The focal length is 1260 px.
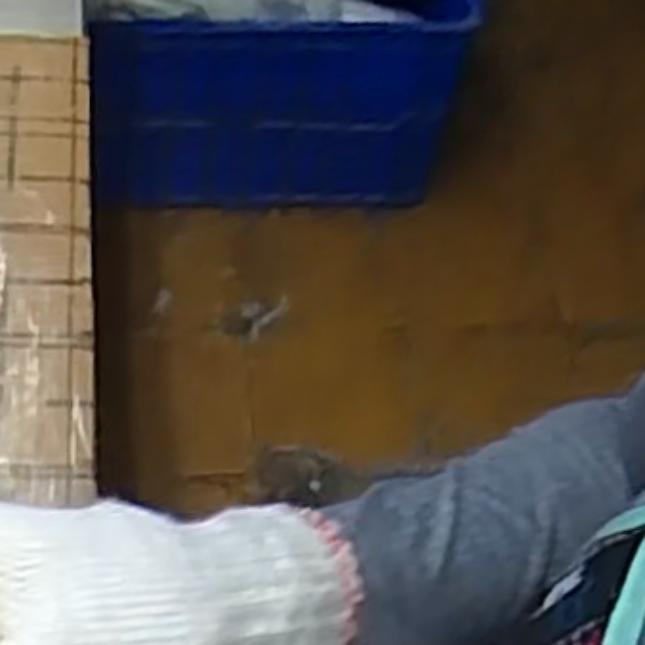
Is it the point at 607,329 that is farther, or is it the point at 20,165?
the point at 607,329

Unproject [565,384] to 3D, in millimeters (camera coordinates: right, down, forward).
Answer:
(310, 79, 1657)

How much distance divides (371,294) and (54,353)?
1.130m

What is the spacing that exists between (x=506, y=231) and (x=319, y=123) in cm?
32.6

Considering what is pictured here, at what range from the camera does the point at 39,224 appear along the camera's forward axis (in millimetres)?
586

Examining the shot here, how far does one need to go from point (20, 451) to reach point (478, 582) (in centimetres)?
21.9

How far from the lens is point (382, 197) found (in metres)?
1.708

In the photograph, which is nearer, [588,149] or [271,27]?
[271,27]

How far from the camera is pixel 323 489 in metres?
1.475

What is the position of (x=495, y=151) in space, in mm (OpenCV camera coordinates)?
(246, -245, 1822)

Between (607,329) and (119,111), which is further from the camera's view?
(607,329)

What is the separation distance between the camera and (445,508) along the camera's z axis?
1.228ft

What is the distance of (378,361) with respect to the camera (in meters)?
1.600

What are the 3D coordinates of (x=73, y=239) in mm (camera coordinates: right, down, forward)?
(-117, -39, 585)

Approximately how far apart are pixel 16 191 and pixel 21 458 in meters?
0.150

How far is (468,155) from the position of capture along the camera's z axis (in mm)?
1785

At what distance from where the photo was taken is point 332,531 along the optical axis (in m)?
0.335

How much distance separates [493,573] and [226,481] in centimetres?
107.8

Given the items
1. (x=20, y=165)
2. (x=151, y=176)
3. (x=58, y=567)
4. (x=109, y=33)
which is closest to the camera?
(x=58, y=567)

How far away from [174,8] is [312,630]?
3.953ft

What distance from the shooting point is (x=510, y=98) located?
187.7cm

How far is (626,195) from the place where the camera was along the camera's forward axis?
1875 millimetres

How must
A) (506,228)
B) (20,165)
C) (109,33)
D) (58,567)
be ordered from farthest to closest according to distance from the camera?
1. (506,228)
2. (109,33)
3. (20,165)
4. (58,567)
